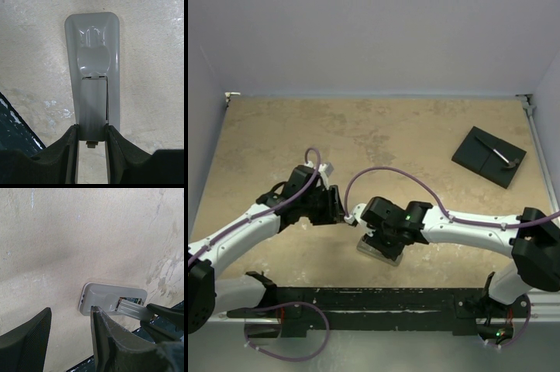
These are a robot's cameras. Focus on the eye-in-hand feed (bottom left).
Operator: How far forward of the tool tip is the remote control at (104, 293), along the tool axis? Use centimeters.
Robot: Roughly 6 cm ahead of the tips.
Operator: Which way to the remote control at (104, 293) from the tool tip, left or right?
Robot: Right for the remote control at (104, 293).
